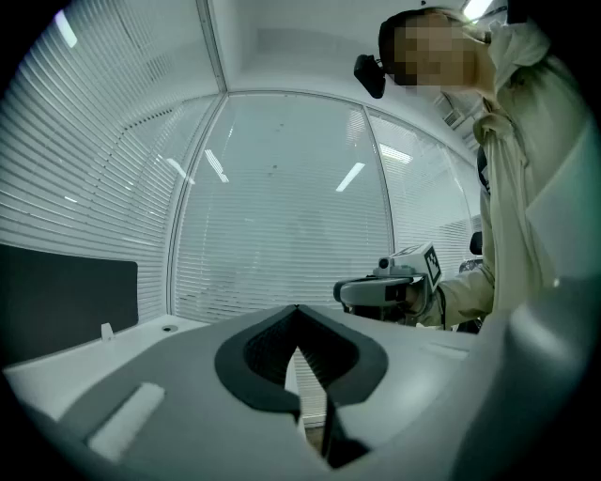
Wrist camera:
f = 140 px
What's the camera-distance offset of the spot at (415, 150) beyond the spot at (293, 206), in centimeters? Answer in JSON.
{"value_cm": 23.2}
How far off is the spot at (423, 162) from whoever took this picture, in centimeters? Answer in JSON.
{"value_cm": 94.6}
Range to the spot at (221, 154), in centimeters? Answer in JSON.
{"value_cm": 76.3}
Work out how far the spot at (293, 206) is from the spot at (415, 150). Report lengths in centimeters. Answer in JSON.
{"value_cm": 129.6}
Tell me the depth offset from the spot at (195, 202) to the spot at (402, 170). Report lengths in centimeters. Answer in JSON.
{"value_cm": 18.9}
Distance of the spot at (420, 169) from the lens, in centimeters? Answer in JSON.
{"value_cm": 91.8}
